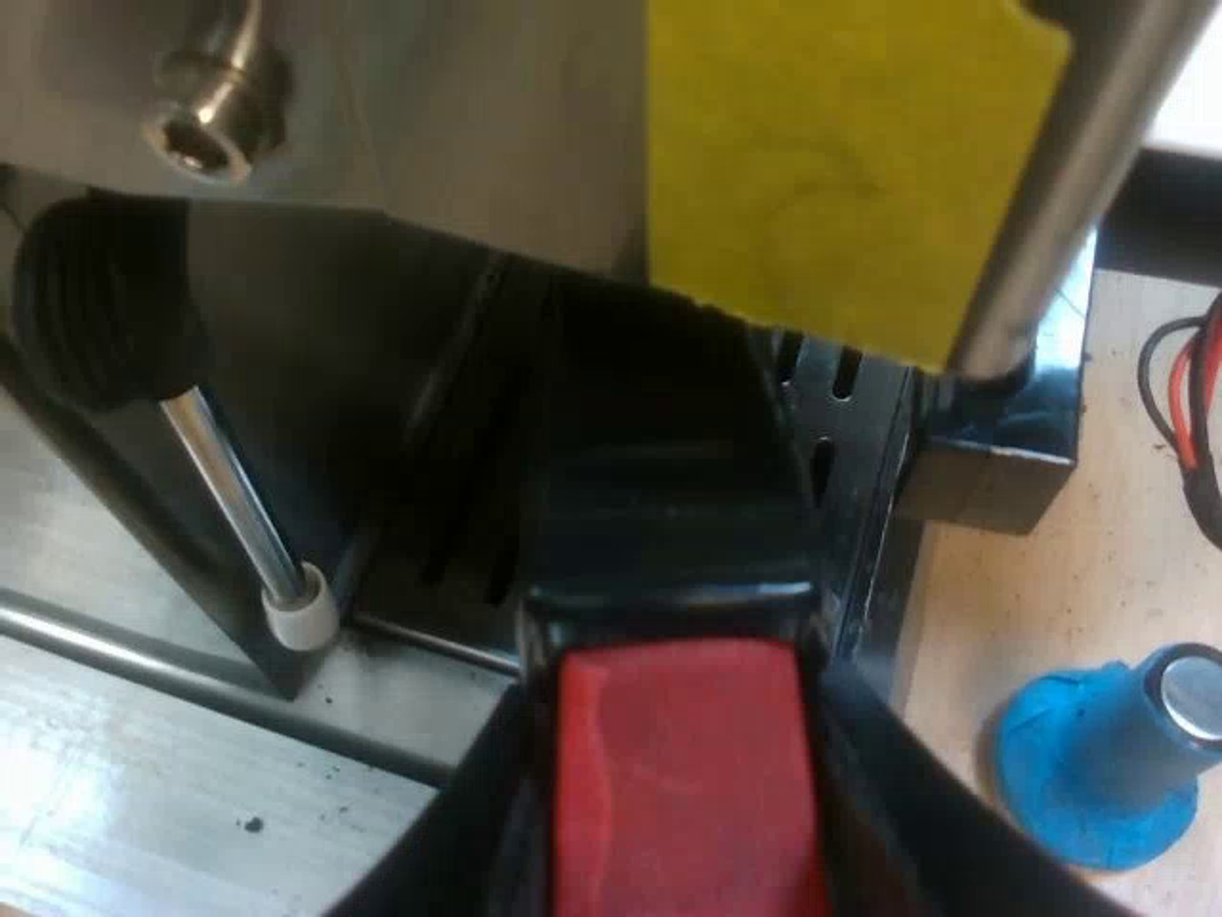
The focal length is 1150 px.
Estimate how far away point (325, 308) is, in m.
0.221
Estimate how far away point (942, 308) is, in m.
0.088
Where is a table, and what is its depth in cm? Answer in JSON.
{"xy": [1022, 610], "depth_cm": 32.7}
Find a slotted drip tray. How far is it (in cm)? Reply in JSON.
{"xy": [844, 413], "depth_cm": 29.0}
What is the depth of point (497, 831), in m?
0.086
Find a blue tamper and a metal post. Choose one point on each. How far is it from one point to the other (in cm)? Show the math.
Blue tamper: at (1108, 757), depth ≈ 26.5 cm
Metal post: at (241, 493), depth ≈ 19.2 cm
Offset across the image ≈ 18.3 cm
Depth offset = 26.5 - 19.2 = 7.3 cm
Total distance = sqrt(offset across the image^2 + depth offset^2) = sqrt(18.3^2 + 7.3^2) = 19.7 cm
